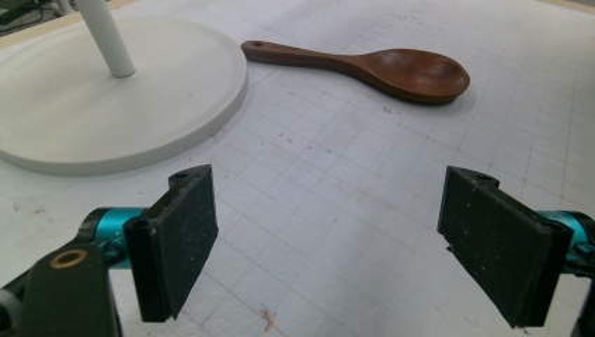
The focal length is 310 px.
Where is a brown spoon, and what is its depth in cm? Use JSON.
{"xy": [372, 66], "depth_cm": 27.6}
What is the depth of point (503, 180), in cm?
21.5
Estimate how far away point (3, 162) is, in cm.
20.4
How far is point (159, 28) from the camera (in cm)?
31.0
